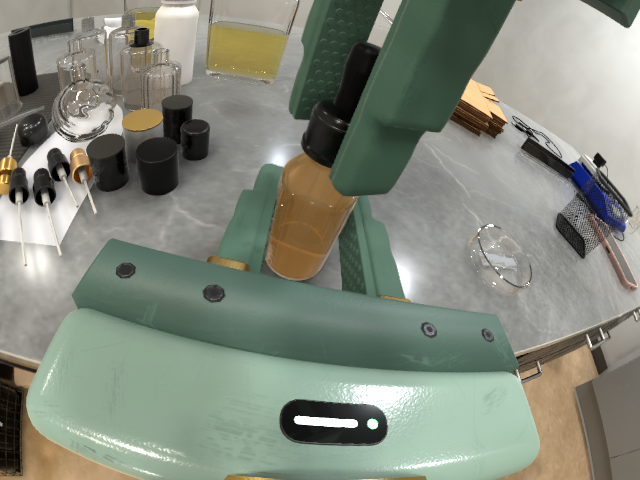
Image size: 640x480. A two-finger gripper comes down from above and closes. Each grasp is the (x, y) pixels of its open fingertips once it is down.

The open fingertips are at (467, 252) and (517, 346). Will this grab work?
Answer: No

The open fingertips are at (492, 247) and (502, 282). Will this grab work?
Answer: No

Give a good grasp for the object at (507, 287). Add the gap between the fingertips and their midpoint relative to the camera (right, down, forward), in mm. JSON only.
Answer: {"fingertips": [[464, 225], [526, 303]], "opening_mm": 83, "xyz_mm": [142, 19, 212]}

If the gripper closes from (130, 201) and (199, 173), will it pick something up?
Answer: Yes

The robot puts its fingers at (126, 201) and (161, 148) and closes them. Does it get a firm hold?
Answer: No

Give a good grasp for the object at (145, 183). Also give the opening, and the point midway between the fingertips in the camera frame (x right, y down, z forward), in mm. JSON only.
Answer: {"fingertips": [[139, 196], [185, 161]], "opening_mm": 42, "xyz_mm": [-96, -38, 164]}

